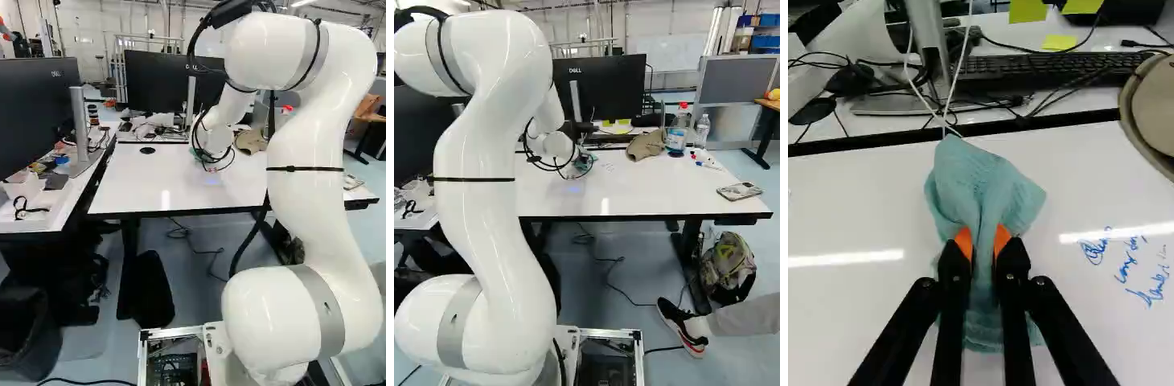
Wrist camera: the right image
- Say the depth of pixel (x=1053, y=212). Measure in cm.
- 22.9 centimeters
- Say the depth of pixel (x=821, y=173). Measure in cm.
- 28.2 centimeters
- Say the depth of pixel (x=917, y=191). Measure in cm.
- 25.6 centimeters
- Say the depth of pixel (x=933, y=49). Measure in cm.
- 29.3 centimeters
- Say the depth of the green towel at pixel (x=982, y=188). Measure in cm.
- 16.3 centimeters
